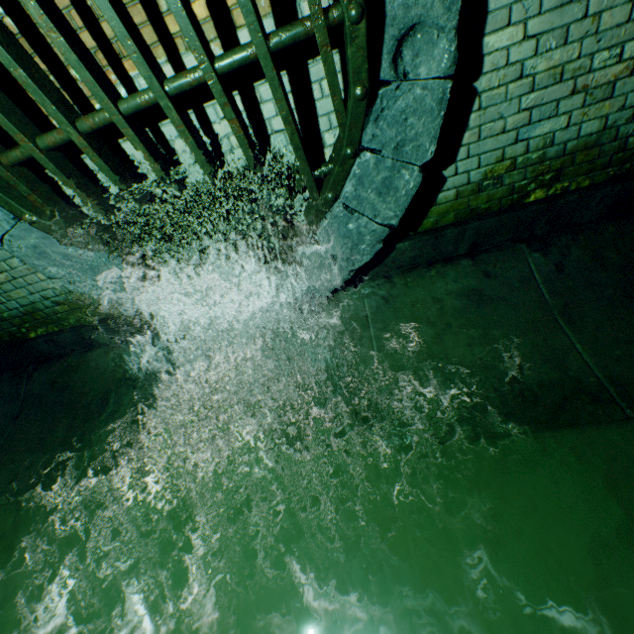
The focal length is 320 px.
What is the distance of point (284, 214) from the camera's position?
94.3 inches

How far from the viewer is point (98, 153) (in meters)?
1.95

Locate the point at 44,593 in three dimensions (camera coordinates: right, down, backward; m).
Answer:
(-1.77, 1.80, -2.06)

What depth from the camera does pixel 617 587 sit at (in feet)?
4.35

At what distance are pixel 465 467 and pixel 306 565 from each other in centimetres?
104

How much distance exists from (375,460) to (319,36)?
237 centimetres

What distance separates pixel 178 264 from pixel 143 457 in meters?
1.56

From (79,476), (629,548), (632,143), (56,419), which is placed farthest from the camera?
(56,419)

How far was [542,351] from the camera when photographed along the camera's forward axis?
206cm

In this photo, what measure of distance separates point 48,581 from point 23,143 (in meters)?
2.80

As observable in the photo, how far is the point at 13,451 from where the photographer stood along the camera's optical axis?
119 inches

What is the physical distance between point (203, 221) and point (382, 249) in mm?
1421

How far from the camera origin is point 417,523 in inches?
67.5

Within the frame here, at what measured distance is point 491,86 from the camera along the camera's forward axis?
6.47 feet

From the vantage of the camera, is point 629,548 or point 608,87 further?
point 608,87

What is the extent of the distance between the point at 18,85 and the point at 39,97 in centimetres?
60

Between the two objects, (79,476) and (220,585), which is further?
(79,476)

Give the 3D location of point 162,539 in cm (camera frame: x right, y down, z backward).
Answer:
(-101, 146, -209)

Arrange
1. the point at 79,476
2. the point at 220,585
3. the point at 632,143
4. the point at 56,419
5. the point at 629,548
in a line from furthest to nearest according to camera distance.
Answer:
the point at 56,419, the point at 79,476, the point at 632,143, the point at 220,585, the point at 629,548

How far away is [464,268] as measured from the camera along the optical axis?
250cm

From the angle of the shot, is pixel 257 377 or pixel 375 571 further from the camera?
pixel 257 377

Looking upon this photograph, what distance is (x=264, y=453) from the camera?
85.9 inches

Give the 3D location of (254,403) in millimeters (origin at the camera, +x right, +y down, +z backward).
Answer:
(-497, 685, -2504)
